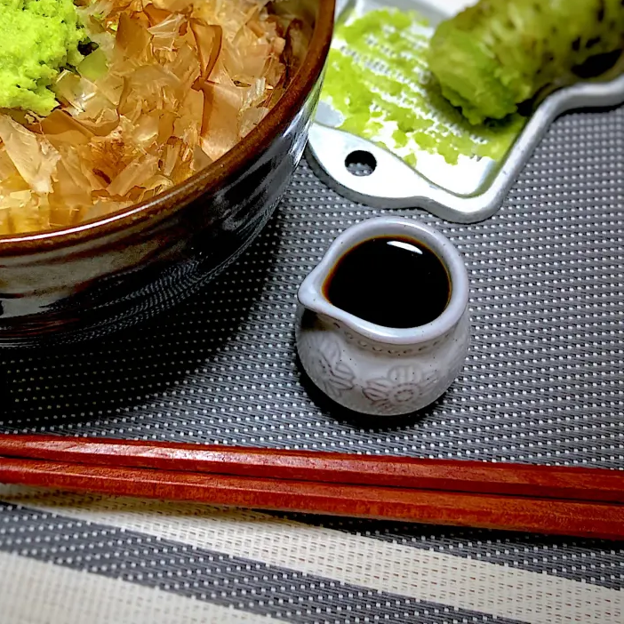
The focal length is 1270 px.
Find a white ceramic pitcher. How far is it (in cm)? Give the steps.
Location: (382, 348)
Edge pixels: (356, 411), (421, 224)
Size in the image = sqrt((421 - 356)**2 + (411 - 224)**2) = 198 px
Actual size ~ 4.9 cm
Distance = focal length * actual size / size in the image = 1270 * 4.9 / 198 = 31.4 cm
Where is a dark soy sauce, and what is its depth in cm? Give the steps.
Location: (390, 283)
Edge pixels: (328, 277), (449, 288)
Size in the image = sqrt((449 - 328)**2 + (288 - 277)**2) = 121 px
Actual size ~ 3.1 cm
Distance = focal length * actual size / size in the image = 1270 * 3.1 / 121 = 32.5 cm
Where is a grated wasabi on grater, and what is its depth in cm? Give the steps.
Location: (402, 93)
Edge pixels: (334, 36), (498, 159)
Size in the image = sqrt((498 - 334)**2 + (159 - 36)**2) = 205 px
Actual size ~ 6.4 cm
Distance = focal length * actual size / size in the image = 1270 * 6.4 / 205 = 39.6 cm
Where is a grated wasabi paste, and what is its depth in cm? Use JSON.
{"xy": [13, 38], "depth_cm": 31.5}
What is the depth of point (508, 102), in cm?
38.8
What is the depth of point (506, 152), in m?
0.387
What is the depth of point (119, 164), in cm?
31.2
